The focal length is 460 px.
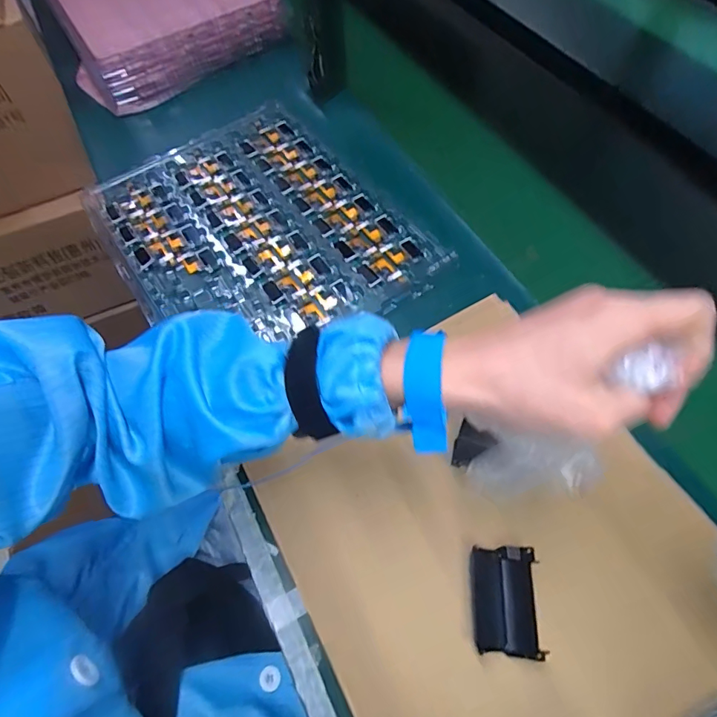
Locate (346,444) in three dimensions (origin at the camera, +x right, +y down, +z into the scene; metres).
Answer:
(-0.010, 0.072, 0.377)

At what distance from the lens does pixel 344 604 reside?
356mm

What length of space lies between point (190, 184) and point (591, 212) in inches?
36.05

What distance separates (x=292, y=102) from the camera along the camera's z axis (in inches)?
26.82

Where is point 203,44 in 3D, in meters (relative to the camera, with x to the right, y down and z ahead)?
(-0.224, -0.454, 0.658)

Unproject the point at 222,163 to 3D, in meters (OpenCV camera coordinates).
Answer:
(-0.177, -0.254, 0.593)

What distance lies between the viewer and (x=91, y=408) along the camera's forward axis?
26.9 cm

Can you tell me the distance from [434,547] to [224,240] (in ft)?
1.29

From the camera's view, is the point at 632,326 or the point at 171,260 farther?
the point at 171,260

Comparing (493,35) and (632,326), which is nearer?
(632,326)

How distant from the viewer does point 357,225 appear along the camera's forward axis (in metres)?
0.53

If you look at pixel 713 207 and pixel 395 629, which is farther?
pixel 713 207

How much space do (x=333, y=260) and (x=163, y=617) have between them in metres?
0.38

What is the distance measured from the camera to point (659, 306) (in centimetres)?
22.2

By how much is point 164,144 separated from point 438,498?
572mm

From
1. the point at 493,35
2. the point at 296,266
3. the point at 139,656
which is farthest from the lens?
the point at 493,35

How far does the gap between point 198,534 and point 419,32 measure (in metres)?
0.95

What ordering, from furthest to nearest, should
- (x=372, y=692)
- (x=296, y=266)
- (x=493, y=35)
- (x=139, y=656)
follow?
1. (x=493, y=35)
2. (x=296, y=266)
3. (x=139, y=656)
4. (x=372, y=692)

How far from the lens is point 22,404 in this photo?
254 millimetres

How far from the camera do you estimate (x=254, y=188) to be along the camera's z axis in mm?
566

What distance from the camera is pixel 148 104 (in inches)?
26.41

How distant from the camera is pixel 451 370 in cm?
23.8

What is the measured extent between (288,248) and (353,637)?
0.39m
